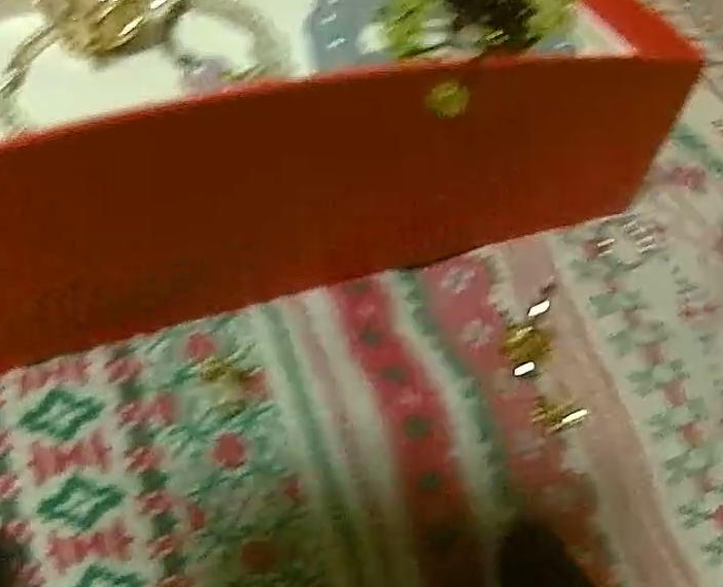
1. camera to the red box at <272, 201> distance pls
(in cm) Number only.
11.1
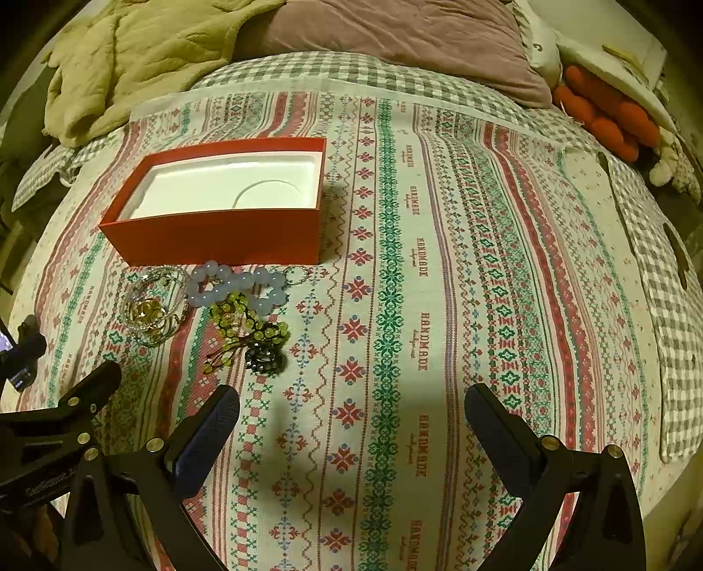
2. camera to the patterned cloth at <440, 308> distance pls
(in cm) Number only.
19.0
